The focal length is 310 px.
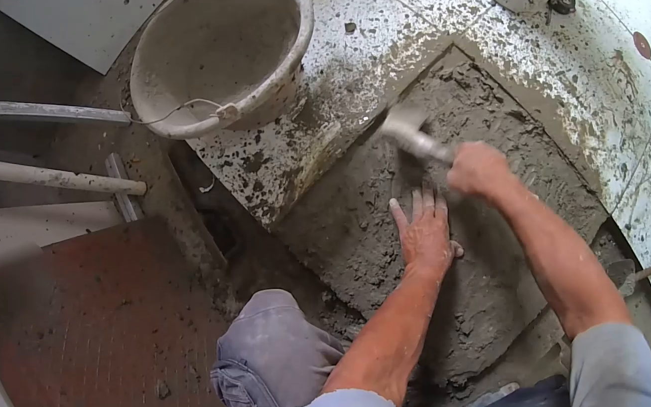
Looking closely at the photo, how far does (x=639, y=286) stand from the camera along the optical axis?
1.515 feet

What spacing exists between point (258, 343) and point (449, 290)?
382 millimetres

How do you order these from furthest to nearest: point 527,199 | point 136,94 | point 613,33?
point 613,33 → point 136,94 → point 527,199

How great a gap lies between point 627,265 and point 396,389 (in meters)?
0.595

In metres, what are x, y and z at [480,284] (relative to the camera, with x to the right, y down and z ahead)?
(0.282, 0.152, 0.499)

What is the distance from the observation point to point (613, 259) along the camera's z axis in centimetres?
47.8

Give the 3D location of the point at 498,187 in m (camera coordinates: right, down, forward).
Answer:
(0.216, -0.020, 0.342)

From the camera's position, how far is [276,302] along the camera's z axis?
0.952 feet

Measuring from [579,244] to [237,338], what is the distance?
14.64 inches

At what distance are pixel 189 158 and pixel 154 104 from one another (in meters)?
0.244

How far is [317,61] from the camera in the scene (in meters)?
0.531

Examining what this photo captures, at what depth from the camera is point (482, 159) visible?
37.6cm

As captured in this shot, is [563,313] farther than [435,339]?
No

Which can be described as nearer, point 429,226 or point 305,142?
point 429,226

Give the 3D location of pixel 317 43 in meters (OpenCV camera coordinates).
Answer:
(-0.023, -0.305, 0.531)

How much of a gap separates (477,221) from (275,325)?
40.0 centimetres

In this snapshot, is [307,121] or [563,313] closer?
[563,313]

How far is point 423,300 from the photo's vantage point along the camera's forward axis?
358 mm

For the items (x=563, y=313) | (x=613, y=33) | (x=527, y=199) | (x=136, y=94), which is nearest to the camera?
(x=563, y=313)

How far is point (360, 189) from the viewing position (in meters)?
0.536

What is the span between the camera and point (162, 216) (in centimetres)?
63.6

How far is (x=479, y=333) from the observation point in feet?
1.635

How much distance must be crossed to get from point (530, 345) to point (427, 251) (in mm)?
403
